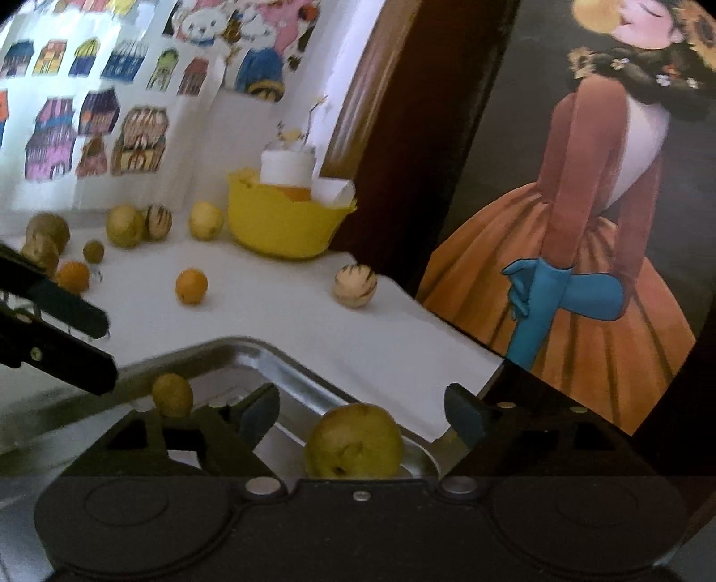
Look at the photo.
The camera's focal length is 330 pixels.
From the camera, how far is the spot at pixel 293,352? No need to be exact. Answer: 29 cm
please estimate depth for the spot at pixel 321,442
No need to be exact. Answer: 15 cm
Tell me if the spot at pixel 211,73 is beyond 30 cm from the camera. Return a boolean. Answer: true
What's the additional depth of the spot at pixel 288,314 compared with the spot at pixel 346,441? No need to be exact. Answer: 20 cm
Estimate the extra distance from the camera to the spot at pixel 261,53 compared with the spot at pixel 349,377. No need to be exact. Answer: 12 cm
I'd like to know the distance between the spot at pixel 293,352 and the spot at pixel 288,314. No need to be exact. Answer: 7 cm
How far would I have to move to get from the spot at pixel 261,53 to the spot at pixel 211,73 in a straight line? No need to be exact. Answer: 10 cm
